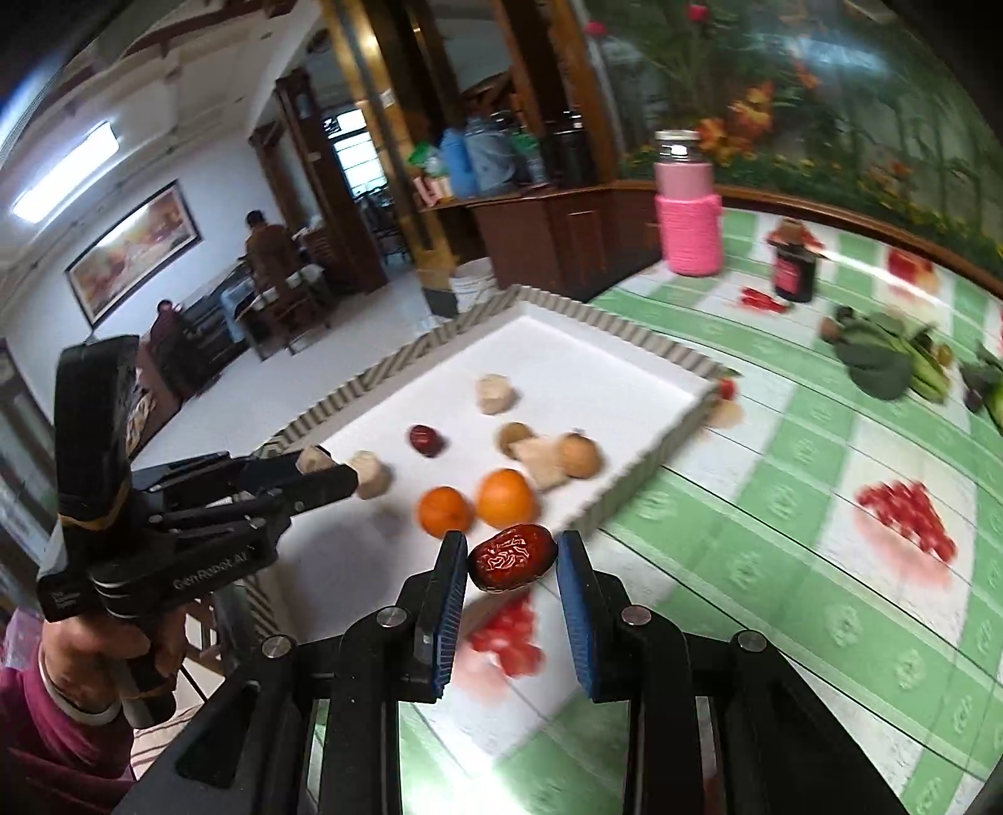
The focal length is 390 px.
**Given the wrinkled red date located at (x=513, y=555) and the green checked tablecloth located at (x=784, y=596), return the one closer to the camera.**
wrinkled red date

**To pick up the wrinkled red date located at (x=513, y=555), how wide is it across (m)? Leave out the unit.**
0.018

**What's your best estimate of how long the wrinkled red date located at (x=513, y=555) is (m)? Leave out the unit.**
0.027

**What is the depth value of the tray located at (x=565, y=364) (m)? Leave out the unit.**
0.318

